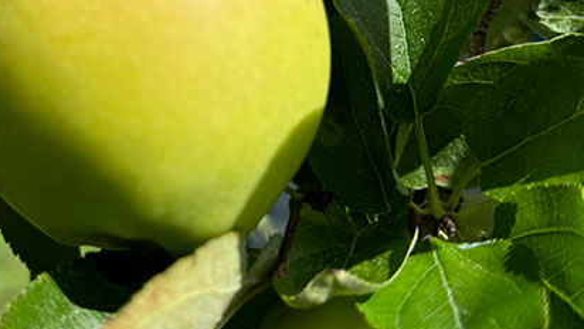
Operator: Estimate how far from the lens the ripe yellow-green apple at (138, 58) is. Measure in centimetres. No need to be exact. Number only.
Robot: 31
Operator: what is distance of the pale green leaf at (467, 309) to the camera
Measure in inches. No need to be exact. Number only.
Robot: 13
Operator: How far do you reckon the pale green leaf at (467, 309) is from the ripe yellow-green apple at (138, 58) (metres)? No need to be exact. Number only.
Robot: 0.09
